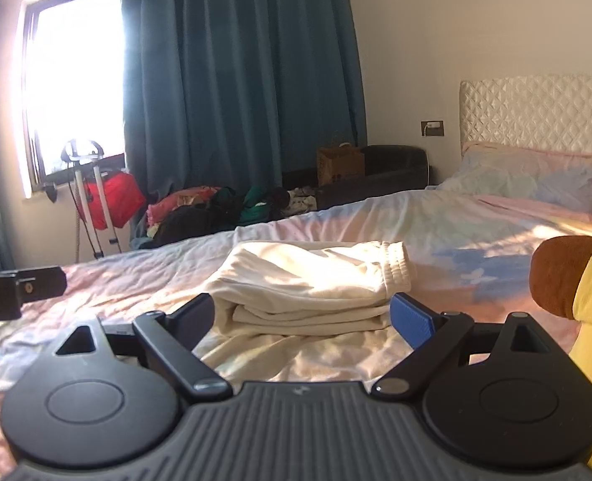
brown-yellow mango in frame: No.
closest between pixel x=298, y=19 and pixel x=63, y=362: Pixel x=63, y=362.
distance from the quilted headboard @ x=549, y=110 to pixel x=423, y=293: 0.876 metres.
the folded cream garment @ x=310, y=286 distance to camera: 0.494 metres.
